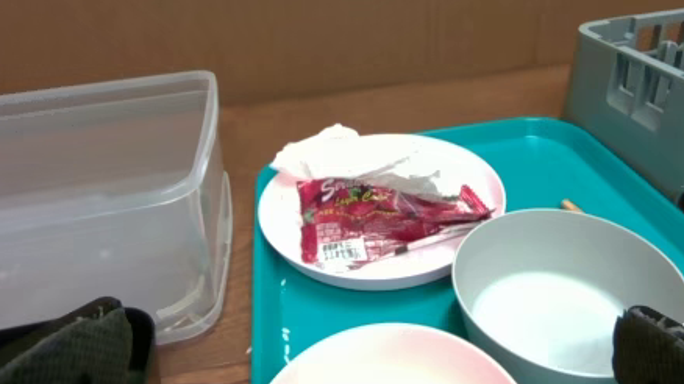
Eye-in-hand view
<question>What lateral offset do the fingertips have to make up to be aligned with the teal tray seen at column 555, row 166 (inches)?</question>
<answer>right: 6.3</answer>
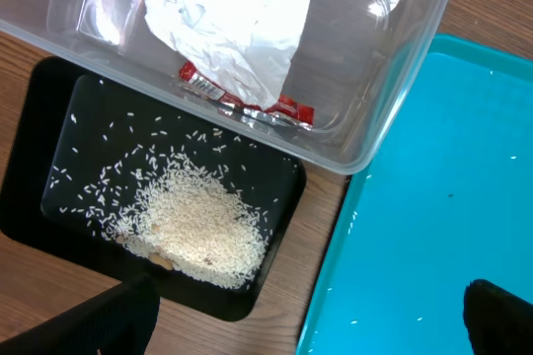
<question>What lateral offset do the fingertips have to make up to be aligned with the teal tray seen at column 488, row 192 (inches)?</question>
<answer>right: 7.3</answer>
